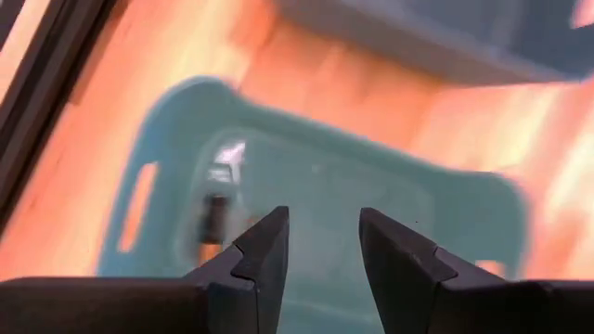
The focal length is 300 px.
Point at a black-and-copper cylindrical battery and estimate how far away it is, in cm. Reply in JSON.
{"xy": [211, 235], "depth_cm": 20.4}
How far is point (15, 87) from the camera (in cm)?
17.5
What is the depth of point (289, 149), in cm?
21.2
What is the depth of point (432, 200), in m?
0.23
